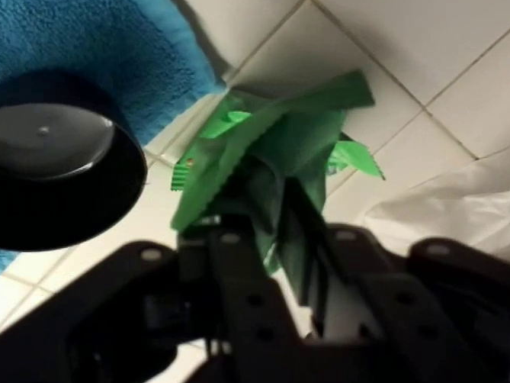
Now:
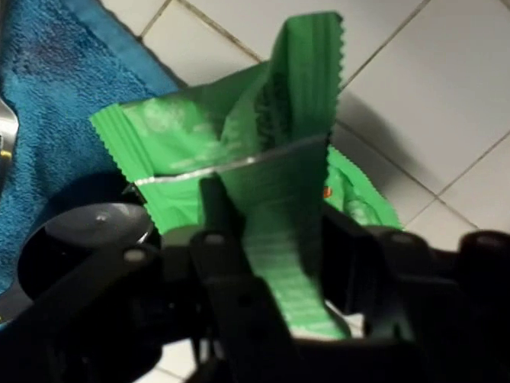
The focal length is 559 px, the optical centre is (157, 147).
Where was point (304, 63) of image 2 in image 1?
out of view
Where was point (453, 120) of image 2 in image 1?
[452, 13]
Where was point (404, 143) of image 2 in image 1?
[396, 40]
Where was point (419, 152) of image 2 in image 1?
[411, 52]
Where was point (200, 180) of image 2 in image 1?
moved
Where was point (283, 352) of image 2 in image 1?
on the gripper
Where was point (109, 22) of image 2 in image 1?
out of view
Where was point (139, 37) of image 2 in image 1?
out of view
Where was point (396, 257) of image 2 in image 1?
on the gripper
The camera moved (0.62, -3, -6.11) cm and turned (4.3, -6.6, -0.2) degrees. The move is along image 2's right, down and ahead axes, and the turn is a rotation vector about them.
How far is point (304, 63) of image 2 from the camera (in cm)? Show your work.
Same point in image 1: out of view, so can't triangulate
Depth ≈ 13.7 cm
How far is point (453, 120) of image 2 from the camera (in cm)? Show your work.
Same point in image 1: (452, 13)
Lens distortion: small
With the camera's turn undone = (452, 13) rotated by (-4.3, 6.6, 0.2) degrees = (535, 50)
Parallax in x = 535 - 453 = 82 px
Pixels from centre = 535 - 157 = 378 px
Depth = (focal length × move right - pixels from centre × move ahead) / parallax = (559 × 0.62 - 378 × (-6.11)) / 82 = (346.58 - (-2309.58)) / 82 = 2656.16 / 82 = 32.4 cm
